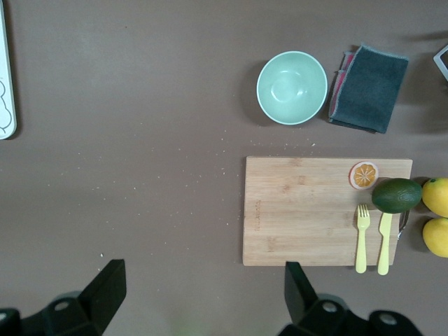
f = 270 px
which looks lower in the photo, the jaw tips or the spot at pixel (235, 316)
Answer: the spot at pixel (235, 316)
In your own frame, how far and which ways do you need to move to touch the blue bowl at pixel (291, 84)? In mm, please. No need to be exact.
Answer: right by 133 mm, up by 174 mm, forward by 345 mm
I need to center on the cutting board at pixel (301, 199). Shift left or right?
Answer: right
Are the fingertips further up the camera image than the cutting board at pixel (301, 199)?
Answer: no
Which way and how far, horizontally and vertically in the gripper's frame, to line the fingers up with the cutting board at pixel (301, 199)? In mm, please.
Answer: right by 166 mm, down by 46 mm
